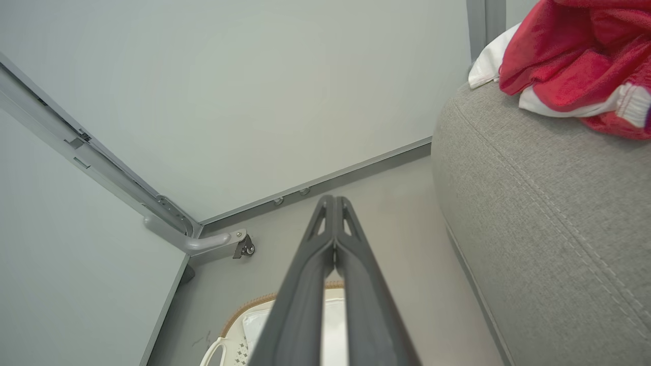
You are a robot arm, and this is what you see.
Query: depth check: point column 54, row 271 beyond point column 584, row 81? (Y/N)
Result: Y
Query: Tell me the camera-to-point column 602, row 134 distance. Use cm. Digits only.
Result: 18.3
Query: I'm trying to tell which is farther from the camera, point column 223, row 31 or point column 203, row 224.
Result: point column 203, row 224
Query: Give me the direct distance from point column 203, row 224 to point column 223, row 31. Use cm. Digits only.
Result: 65.1
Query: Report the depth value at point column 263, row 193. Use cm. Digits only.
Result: 81.1
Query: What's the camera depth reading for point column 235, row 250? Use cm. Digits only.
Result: 74.6
